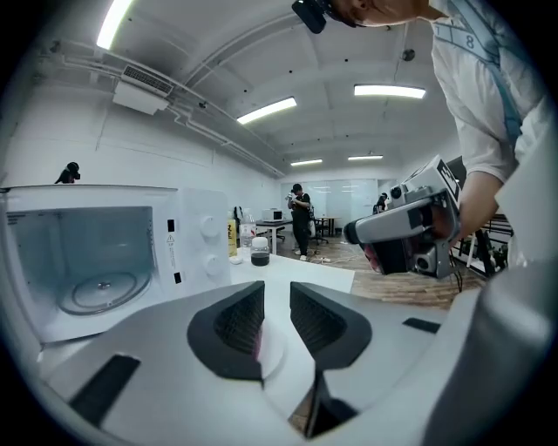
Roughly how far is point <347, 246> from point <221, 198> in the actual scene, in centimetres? approximately 377cm
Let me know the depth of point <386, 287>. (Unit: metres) approximately 1.34m
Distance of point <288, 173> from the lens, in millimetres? approximately 6010mm
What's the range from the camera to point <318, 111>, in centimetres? approximately 287cm
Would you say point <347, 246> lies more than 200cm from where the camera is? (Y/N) Y
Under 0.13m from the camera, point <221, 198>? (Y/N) N
